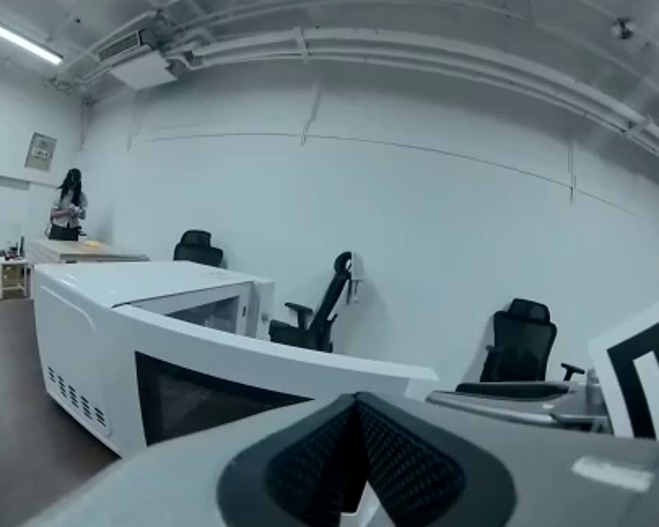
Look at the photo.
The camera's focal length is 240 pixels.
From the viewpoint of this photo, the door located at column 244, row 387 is 21.0 centimeters away.
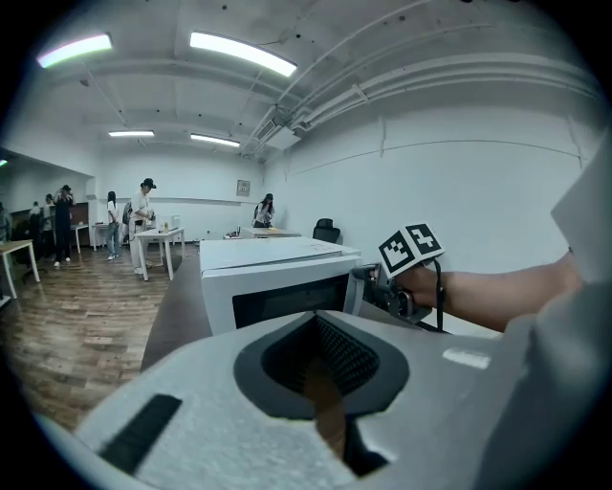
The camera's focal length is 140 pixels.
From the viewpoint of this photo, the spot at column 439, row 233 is 122.7 centimeters away.
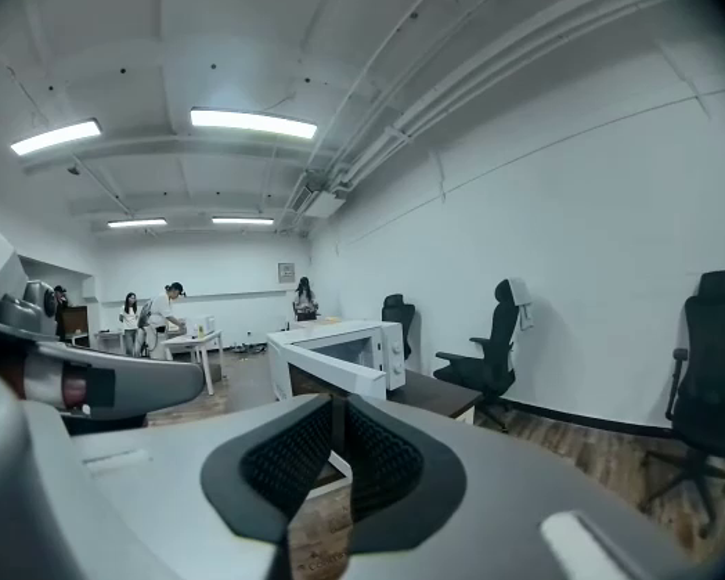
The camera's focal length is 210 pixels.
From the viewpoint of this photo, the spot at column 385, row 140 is 200.6 centimeters away.
